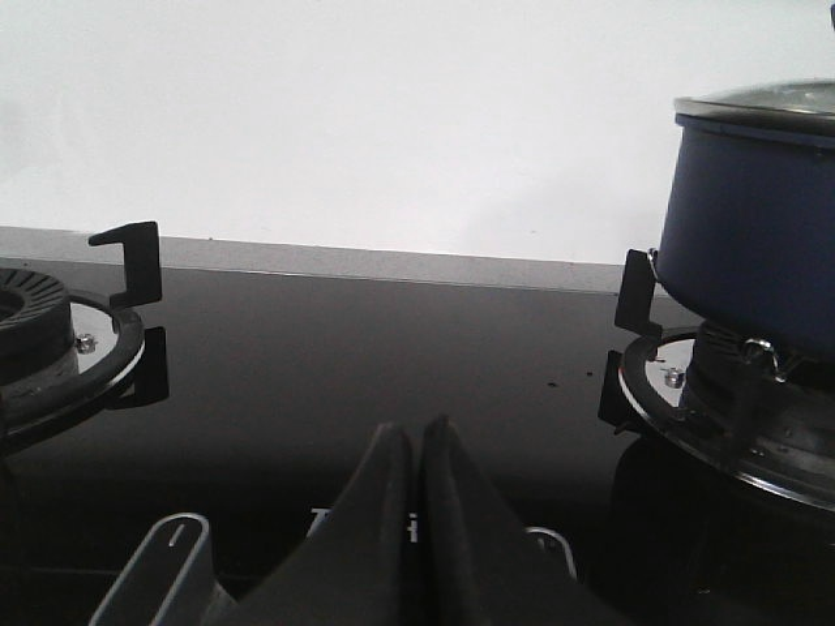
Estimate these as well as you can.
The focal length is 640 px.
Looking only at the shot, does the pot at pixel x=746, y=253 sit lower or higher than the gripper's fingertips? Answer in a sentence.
The pot at pixel x=746, y=253 is higher in the shot.
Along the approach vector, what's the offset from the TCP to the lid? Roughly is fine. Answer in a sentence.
Only counting the approach direction, the lid is forward of the fingertip plane by 14 centimetres.
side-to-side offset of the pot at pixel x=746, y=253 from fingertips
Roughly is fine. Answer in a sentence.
The lateral move that lines the hand up with the pot is 13 centimetres right.
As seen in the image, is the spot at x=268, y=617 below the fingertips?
Yes.
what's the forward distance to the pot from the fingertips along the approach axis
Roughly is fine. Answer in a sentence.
In the gripper's forward direction, the gap from the tips to the pot measures 15 centimetres.
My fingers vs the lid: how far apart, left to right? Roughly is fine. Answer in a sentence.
The side offset from the fingertips to the lid works out to 14 centimetres right.
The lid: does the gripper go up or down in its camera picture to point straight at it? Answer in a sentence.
To be aimed dead at the lid, I should move in my camera view up.
